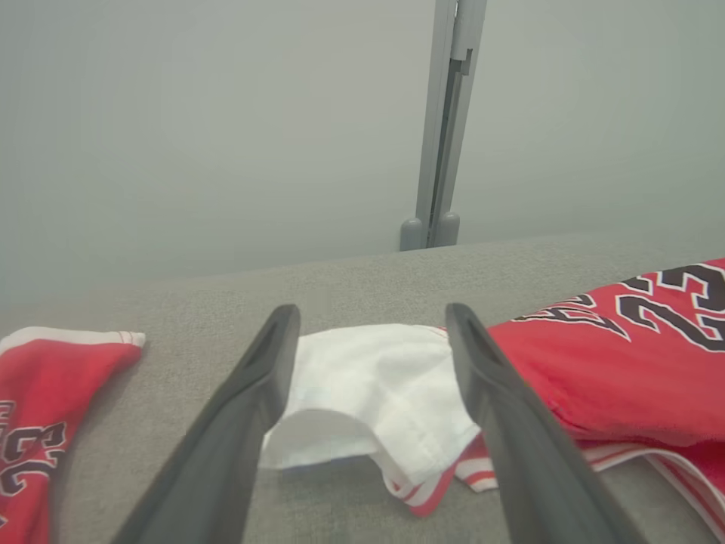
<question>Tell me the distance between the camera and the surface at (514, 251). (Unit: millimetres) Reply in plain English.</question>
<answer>Along the camera's viewing axis, the surface at (514, 251) is 361 millimeters out.</answer>
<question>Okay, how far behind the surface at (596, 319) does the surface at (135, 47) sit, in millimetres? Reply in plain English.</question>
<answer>Taking the surface at (596, 319) as the reference, the surface at (135, 47) is farther away by 249 millimeters.</answer>
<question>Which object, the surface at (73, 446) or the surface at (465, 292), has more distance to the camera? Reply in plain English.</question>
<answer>Checking the surface at (73, 446) against the surface at (465, 292), the farther from the camera turns out to be the surface at (465, 292).</answer>
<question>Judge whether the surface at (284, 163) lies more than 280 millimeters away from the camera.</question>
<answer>Yes.</answer>
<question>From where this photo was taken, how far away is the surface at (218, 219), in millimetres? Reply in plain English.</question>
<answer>The distance from the camera to the surface at (218, 219) is 612 millimeters.</answer>
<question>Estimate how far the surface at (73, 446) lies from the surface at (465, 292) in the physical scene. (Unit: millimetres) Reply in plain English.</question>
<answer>The real-world distance between the surface at (465, 292) and the surface at (73, 446) is approximately 269 millimeters.</answer>
